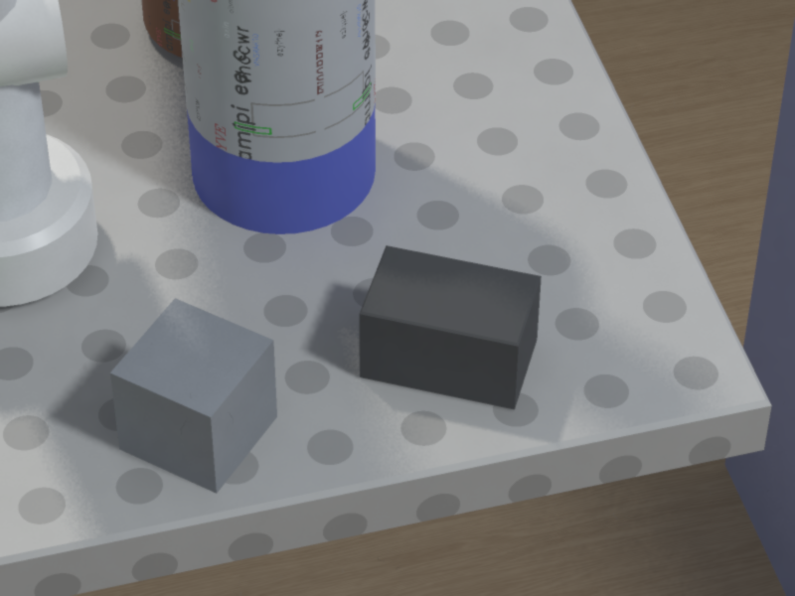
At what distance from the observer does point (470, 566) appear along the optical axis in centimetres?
203.8

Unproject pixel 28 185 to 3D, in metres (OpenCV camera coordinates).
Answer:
(-0.141, -0.043, 0.946)

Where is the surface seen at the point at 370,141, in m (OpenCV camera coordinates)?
(-0.011, -0.063, 0.996)

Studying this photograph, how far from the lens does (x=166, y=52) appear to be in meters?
1.07

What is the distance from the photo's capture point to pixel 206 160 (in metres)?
0.99

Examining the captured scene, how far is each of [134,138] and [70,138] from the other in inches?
1.06

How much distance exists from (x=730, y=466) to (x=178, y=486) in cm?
124.8

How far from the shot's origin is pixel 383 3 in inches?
43.22

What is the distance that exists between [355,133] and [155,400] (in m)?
0.15

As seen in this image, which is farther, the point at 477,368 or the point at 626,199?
the point at 626,199

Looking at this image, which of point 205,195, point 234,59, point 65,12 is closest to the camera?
point 234,59

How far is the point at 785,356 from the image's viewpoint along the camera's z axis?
1.91 metres

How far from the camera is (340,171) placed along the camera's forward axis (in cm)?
98.4

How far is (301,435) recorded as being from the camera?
924 millimetres

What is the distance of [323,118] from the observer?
0.96 metres

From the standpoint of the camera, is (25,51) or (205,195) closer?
(25,51)

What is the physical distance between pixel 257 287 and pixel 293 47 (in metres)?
0.10
